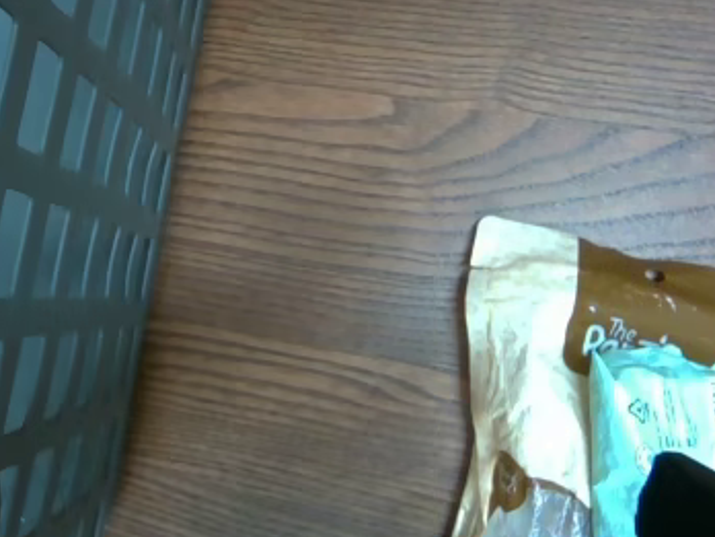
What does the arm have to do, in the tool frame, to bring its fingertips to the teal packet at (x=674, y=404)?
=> Right by 0.138 metres, down by 0.088 metres and forward by 0.125 metres
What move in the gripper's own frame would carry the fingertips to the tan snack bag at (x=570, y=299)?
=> Right by 0.109 metres, down by 0.066 metres and forward by 0.165 metres
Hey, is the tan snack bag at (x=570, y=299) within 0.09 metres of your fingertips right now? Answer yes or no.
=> No
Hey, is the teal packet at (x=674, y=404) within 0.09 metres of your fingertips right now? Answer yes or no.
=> No
